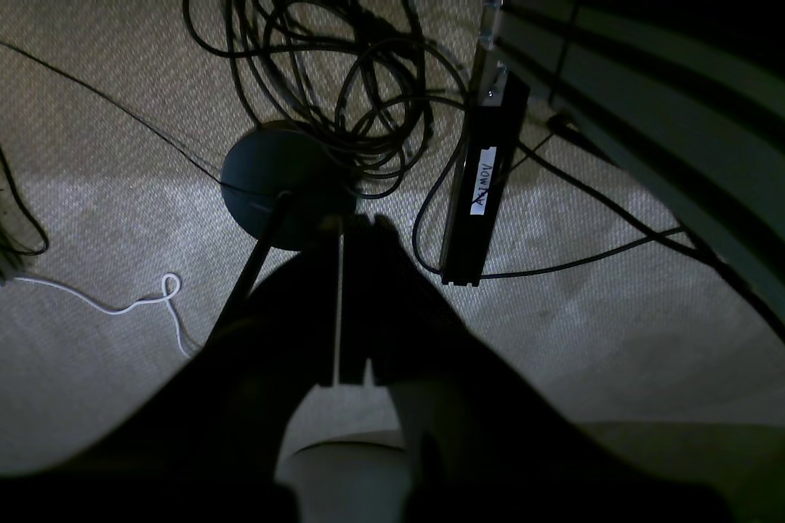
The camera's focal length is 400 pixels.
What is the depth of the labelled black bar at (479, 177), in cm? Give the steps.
Real size ≈ 7.6 cm
Opposite edges: (457, 172), (503, 184)
Size in pixels = √((503 − 457)² + (184 − 172)²) = 48 px
Distance = focal length × real size / size in pixels = 400 × 7.6 / 48 = 63.3 cm
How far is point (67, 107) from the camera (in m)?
0.645
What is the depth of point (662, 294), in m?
0.720
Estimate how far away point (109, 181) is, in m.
0.717
